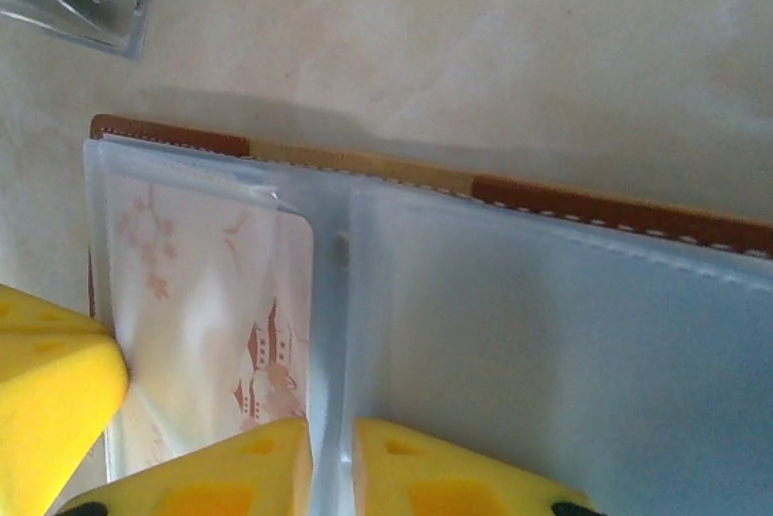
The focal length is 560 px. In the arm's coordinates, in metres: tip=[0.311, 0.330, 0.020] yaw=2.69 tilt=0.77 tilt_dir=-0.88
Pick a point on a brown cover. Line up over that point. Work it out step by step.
Brown cover: at (678, 224)
Spot straight below the gripper: (350, 435)
Error right in the image ≈ 0.046 m
Error up in the image ≈ 0.041 m
Image right, in the arm's axes = (cos(yaw), sin(yaw)) = (cos(2.69), sin(2.69)) = (-0.900, 0.436)
Image up, in the arm's axes = (-sin(yaw), cos(yaw)) = (-0.436, -0.900)
Move = error right * image right + error up * image up = 0.046 * (-0.900, 0.436) + 0.041 * (-0.436, -0.900) = (-0.059, -0.017) m
New position = tip + move = (0.311, 0.330) + (-0.059, -0.017) = (0.252, 0.313) m
Length of the move = sqrt((-0.059)^2 + (-0.017)^2) = 0.061 m
Lined up before the move (within 0.02 m)? 0.061 >= 0.02, so no
